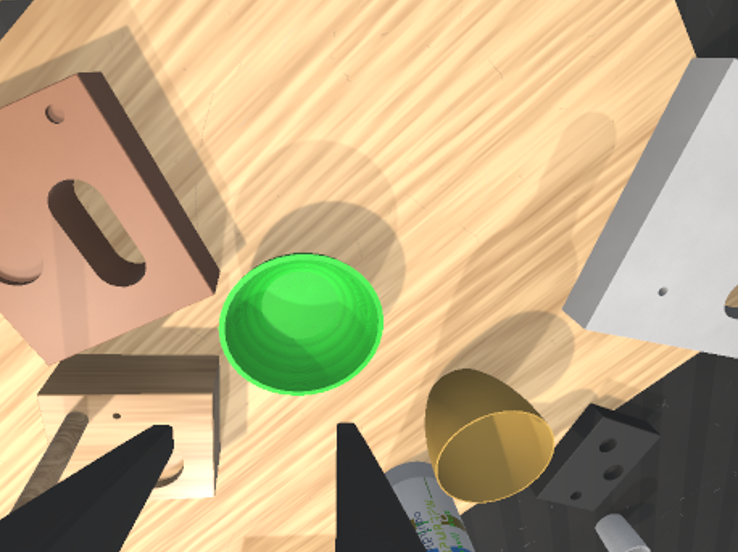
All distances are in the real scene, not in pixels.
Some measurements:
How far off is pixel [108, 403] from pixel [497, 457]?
0.247 metres.
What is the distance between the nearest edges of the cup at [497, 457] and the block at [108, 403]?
0.130 metres.
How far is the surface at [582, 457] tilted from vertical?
89°.
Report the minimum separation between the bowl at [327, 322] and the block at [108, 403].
0.017 metres.
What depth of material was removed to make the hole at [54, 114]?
0.003 metres.
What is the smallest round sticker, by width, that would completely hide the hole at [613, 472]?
0.017 metres.
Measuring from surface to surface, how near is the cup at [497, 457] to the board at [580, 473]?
0.073 metres.
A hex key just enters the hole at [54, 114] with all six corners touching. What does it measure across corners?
0.007 metres.
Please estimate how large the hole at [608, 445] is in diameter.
0.015 metres.
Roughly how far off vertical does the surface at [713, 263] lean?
90°.
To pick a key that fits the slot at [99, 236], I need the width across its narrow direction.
0.024 metres.
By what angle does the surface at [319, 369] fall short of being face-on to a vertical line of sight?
62°.
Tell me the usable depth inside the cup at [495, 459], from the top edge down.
0.054 metres.
